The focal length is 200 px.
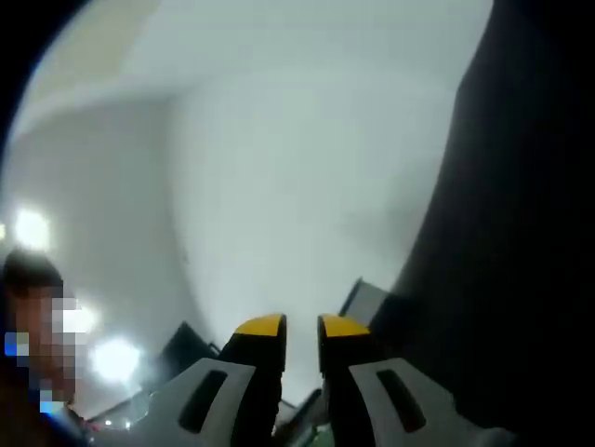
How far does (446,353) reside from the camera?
0.290 ft
